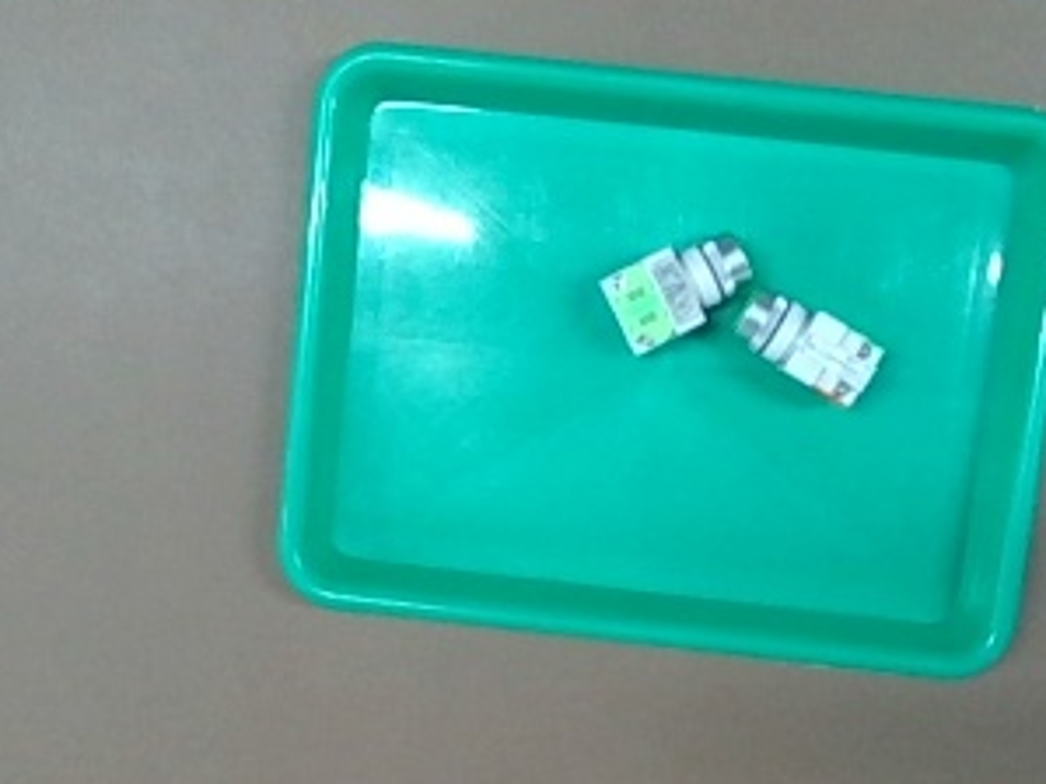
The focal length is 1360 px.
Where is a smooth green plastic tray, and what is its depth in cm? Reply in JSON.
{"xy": [495, 470], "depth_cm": 63.9}
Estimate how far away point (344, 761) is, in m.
0.661
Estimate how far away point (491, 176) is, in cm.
62.1
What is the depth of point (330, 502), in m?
0.641
